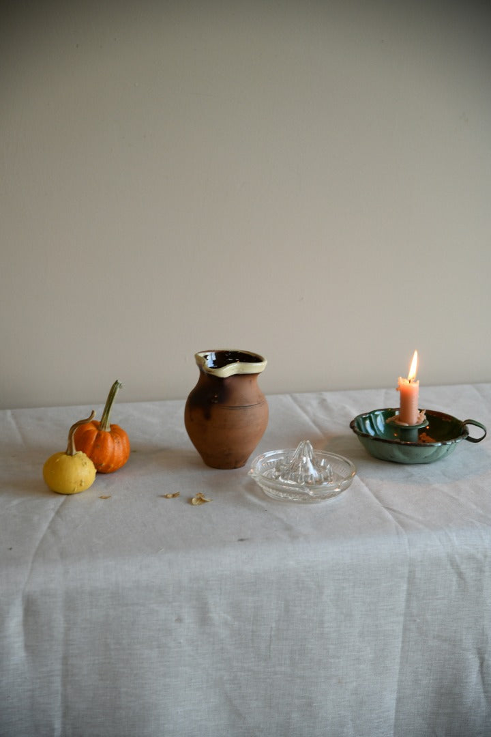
- deeper of the orange candle @ (x=409, y=395) and the spot at pixel (x=245, y=617): The orange candle @ (x=409, y=395).
- depth to the green enamel candle holder: 126.2 centimetres.
- lens-to-earthenware jug distance: 116.6 centimetres.
- camera range to the yellow gourd: 112.7 centimetres.
- Euclidean the orange candle @ (x=409, y=395)–the green enamel candle holder @ (x=411, y=436): 5.8 centimetres.
- closer to camera (the spot at pixel (x=352, y=344) vs the orange pumpkin): The orange pumpkin.
